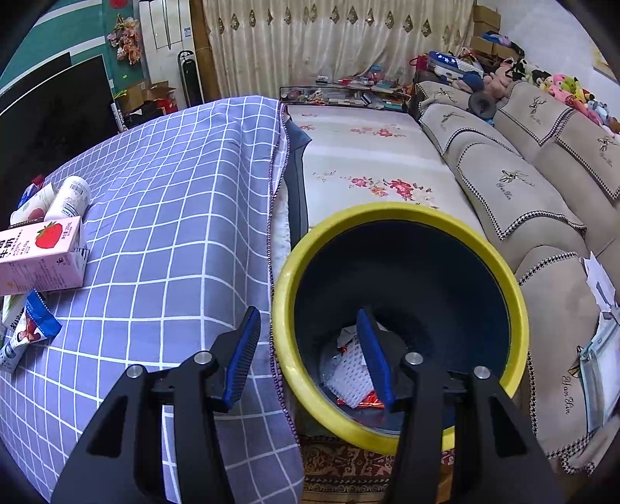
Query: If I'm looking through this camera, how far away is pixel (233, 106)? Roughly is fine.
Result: 12in
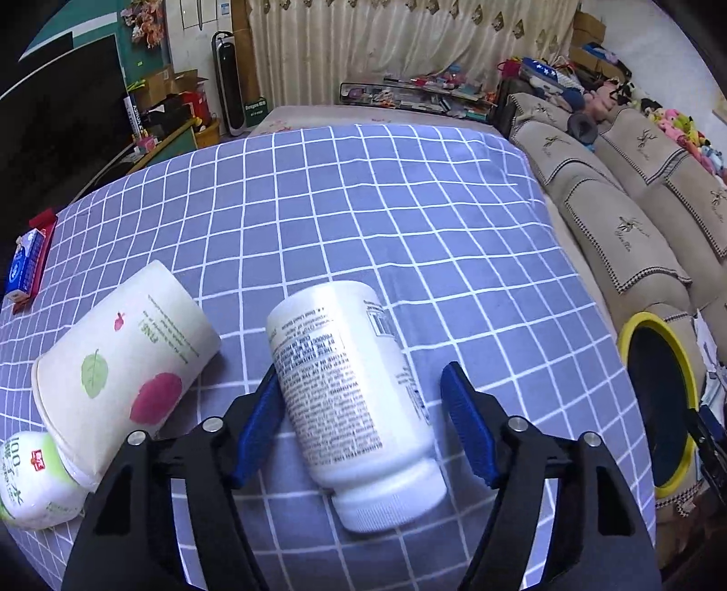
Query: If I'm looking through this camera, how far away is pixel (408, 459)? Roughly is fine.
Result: 3in
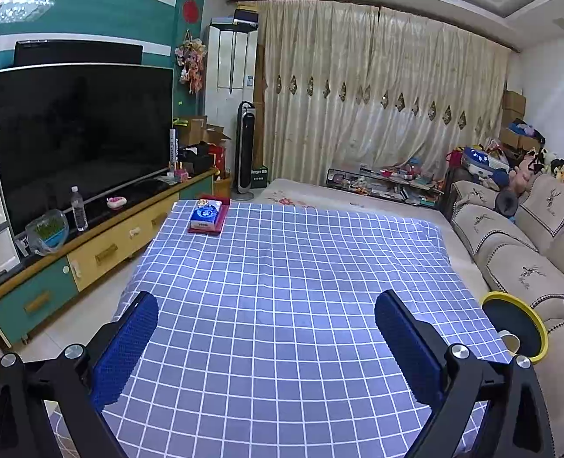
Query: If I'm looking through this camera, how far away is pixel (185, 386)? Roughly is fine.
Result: 9in
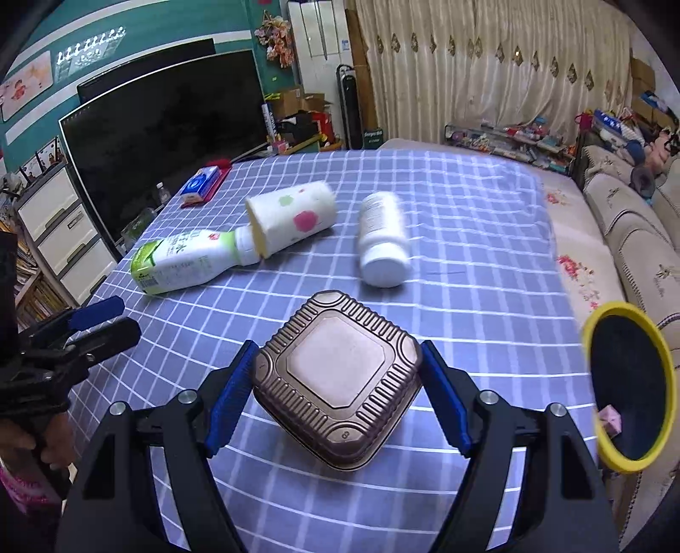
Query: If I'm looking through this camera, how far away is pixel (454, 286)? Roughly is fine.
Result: 8in
